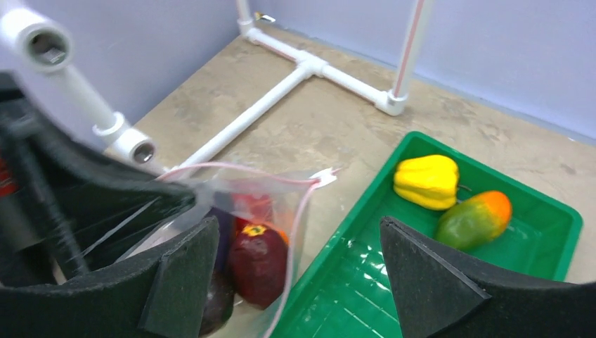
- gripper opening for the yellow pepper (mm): 84
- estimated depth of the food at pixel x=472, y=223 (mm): 390
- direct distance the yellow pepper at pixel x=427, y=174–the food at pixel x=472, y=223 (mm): 84
